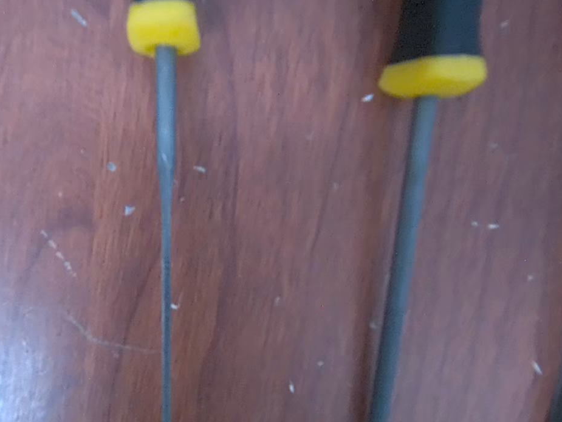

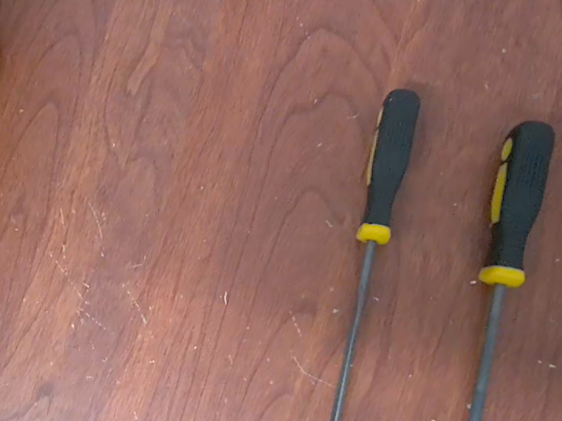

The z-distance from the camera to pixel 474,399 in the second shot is 0.23 m.
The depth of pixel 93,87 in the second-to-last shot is 0.08 m.
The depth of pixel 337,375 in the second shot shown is 0.24 m.
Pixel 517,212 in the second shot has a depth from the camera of 0.24 m.
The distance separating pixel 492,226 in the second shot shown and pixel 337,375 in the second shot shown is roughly 0.08 m.
